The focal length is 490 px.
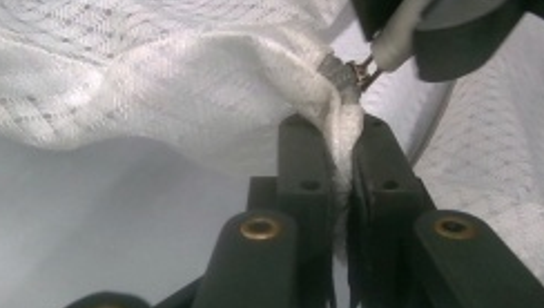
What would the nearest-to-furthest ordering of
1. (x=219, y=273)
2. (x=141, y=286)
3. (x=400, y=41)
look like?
(x=219, y=273)
(x=400, y=41)
(x=141, y=286)

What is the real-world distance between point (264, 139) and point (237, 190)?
60 millimetres

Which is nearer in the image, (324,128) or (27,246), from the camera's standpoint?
(324,128)

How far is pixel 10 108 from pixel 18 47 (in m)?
0.02

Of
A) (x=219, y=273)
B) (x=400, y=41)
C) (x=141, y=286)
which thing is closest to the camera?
(x=219, y=273)

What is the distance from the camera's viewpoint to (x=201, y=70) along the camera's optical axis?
99 mm

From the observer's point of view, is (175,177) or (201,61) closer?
(201,61)

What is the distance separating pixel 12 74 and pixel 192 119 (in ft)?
0.15

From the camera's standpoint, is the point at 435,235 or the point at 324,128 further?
the point at 324,128

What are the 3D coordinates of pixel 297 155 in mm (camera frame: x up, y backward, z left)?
(0, -87, -5)

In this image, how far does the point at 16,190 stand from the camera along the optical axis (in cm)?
15.2

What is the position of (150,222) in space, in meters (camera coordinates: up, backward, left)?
(-0.021, -0.156, 0.038)

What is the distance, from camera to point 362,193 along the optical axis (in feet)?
0.26

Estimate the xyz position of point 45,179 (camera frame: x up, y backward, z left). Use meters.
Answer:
(-0.008, -0.156, 0.072)

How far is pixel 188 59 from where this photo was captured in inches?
3.86

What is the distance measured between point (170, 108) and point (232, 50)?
0.069 feet

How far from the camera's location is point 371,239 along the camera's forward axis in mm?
75

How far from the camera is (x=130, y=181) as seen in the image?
16.1 cm

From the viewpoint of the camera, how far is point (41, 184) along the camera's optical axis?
15.5cm

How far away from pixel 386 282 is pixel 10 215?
12.0 centimetres

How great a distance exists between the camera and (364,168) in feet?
0.27

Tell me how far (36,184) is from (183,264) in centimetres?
5.3

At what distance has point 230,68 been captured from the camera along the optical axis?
98mm
